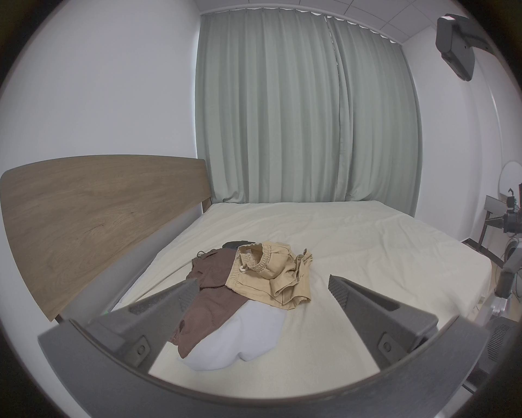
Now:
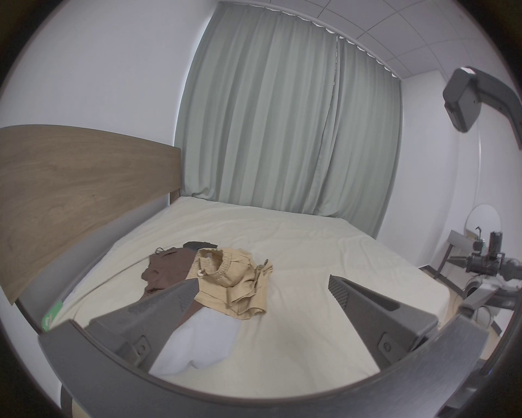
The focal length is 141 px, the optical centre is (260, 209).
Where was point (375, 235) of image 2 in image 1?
[413, 212]
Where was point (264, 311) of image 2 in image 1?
[309, 299]
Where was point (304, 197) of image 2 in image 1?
[333, 184]
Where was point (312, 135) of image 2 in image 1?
[329, 120]
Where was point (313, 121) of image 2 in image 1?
[326, 106]
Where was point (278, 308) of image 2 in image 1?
[322, 295]
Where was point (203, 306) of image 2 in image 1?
[248, 299]
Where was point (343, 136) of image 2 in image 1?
[360, 114]
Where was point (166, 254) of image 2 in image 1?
[207, 255]
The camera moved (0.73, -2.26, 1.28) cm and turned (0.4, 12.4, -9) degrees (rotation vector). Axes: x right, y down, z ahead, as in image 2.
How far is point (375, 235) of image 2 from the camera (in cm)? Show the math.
Match in image 1: (413, 212)
Lens distortion: too large to triangulate
Estimated depth: about 184.8 cm
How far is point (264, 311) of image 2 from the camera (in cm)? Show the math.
Match in image 1: (309, 299)
Lens distortion: too large to triangulate
Estimated depth: about 36.1 cm
